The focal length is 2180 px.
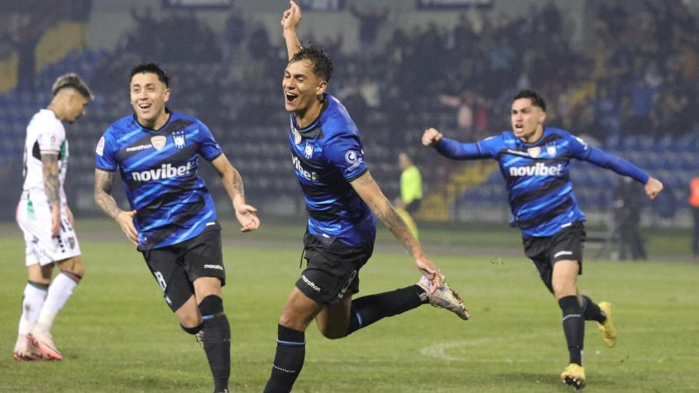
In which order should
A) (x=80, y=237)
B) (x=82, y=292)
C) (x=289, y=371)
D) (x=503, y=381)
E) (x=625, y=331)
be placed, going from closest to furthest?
(x=289, y=371) < (x=503, y=381) < (x=625, y=331) < (x=82, y=292) < (x=80, y=237)

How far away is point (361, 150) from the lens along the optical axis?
1216 centimetres

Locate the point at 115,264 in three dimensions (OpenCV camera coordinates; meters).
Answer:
(-4.25, 1.23, 39.60)

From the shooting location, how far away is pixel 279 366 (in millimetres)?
12546

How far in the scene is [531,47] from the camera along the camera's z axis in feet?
215

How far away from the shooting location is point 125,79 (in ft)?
238

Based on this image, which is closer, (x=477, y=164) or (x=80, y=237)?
(x=80, y=237)

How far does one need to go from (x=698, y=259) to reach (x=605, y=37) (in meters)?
18.5

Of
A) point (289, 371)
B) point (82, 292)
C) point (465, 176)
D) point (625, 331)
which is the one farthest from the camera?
point (465, 176)

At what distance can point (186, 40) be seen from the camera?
72243 mm

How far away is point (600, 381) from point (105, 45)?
195 feet

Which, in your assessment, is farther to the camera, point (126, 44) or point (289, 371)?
point (126, 44)

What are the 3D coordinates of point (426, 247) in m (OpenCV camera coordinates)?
(1.82, 1.22, 51.75)

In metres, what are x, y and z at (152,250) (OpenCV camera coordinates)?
(-1.30, 0.36, 14.47)

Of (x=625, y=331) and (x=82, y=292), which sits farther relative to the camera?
(x=82, y=292)

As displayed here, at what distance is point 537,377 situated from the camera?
55.2ft

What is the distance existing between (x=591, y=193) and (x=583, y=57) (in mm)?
6077

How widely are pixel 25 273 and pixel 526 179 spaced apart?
18.9 metres

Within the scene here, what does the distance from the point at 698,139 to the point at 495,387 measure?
155ft

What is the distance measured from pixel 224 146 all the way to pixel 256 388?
52.6 metres

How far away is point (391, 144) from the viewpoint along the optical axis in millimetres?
66060

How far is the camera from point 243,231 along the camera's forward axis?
13215 millimetres

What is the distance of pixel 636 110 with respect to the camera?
63.8 m
